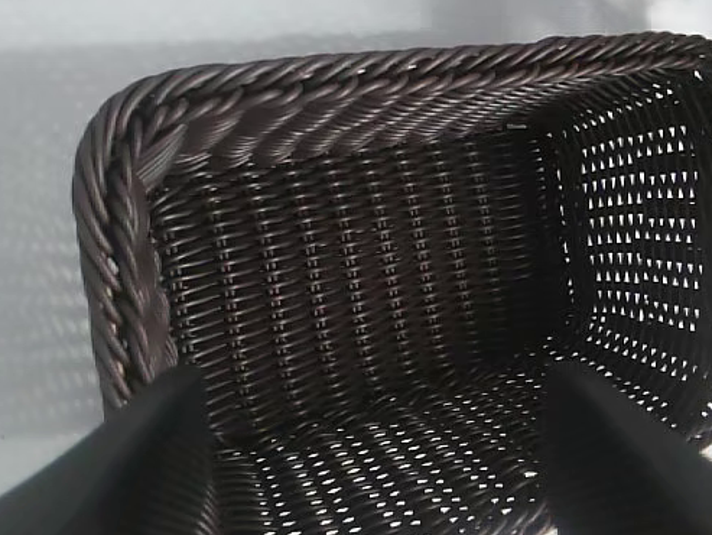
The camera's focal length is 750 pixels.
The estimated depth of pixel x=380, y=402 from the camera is 0.357 m.
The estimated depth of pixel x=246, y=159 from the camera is 0.323 m.
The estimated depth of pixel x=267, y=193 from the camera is 0.329 m.
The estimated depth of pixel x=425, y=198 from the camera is 0.365 m.
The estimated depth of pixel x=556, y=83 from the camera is 0.285 m.
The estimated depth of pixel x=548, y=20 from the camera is 0.399 m.
